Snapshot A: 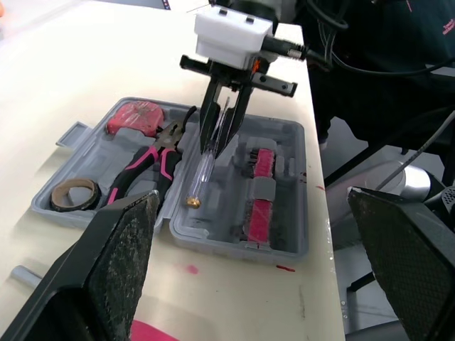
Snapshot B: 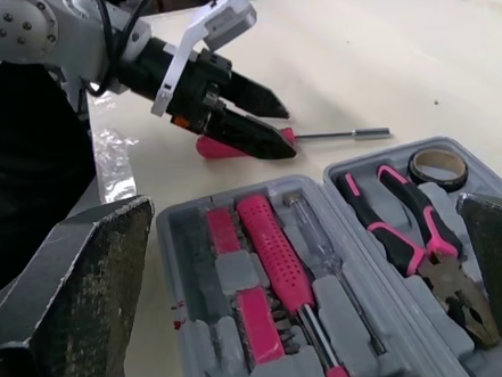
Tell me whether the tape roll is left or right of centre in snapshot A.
left

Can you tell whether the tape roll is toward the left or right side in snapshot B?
right

